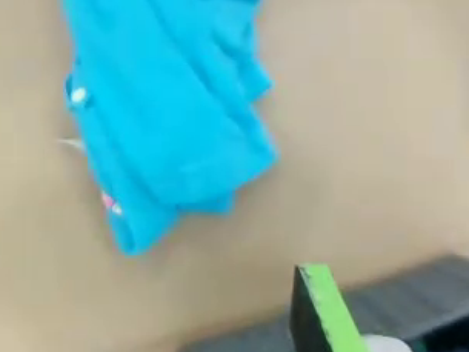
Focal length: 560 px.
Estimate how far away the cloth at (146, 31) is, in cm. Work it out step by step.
Physical span ≈ 14.2 cm
Endpoints: (72, 39), (253, 21)
Span in the image = √((253 - 72)² + (39 - 21)²) = 182 px
Depth = focal length × physical span / span in the image = 560 × 14.2 / 182 = 43.7 cm
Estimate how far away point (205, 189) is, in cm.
41.4
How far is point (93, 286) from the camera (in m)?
0.46
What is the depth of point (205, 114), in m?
0.40
